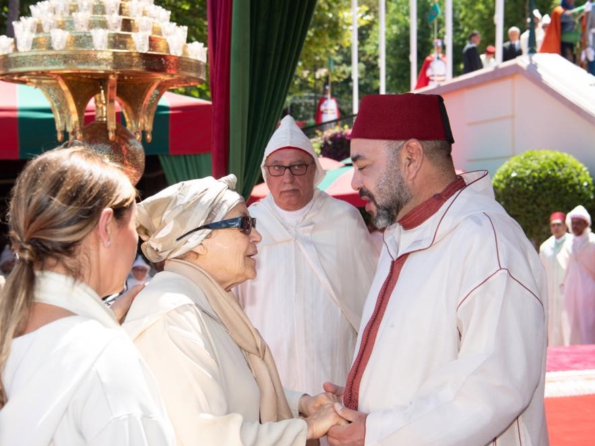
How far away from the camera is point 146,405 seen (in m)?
1.44

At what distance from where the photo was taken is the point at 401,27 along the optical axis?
148 ft

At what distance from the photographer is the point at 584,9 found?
13781 millimetres

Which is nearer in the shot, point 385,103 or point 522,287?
point 522,287

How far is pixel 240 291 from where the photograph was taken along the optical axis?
428 cm

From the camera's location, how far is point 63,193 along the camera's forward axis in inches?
61.3

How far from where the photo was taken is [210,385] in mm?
2140

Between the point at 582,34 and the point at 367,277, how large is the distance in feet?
37.7

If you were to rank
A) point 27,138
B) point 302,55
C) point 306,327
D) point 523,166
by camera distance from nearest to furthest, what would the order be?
point 306,327 → point 27,138 → point 523,166 → point 302,55

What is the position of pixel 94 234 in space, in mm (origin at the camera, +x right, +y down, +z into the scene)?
(-430, 24, 1610)

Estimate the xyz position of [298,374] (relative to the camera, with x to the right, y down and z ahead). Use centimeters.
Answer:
(0, 81, 406)

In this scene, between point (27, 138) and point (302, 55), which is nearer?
point (27, 138)

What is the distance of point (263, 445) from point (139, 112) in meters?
3.75

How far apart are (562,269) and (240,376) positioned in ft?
26.7

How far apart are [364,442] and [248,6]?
244cm

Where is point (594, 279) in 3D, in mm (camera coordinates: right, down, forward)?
(3658, 693, 9446)

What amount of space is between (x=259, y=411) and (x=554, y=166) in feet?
30.9

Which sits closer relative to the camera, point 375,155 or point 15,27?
point 375,155

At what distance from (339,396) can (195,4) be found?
16.4 metres

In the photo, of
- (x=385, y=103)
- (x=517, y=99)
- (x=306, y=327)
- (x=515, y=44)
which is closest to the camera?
(x=385, y=103)

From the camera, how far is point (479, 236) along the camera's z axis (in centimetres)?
245

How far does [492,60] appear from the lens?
53.3ft

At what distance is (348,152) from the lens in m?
19.0
